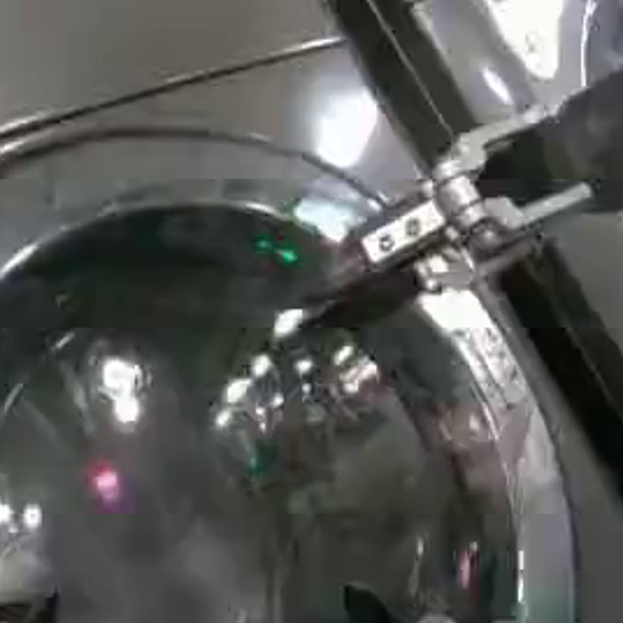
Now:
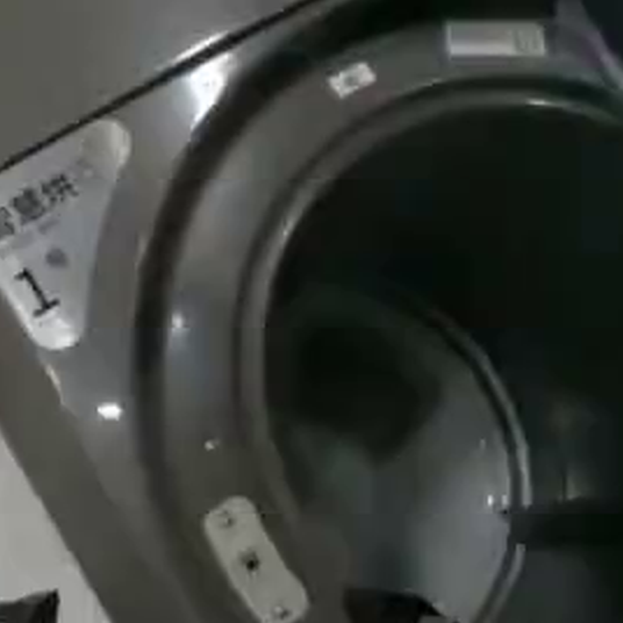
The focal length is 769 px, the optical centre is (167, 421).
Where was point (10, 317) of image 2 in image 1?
out of view
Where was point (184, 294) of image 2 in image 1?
out of view
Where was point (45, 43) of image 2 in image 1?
out of view
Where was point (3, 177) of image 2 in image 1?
out of view
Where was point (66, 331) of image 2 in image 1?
out of view
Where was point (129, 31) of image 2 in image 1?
out of view
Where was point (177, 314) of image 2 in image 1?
out of view
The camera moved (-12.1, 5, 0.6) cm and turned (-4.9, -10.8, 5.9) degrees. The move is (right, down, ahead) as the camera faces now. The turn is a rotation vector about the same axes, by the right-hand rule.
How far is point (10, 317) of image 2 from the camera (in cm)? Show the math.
Match in image 1: out of view, so can't triangulate
Depth ≈ 46.8 cm
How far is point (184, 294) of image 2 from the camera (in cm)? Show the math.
Match in image 1: out of view, so can't triangulate
Depth ≈ 47.2 cm
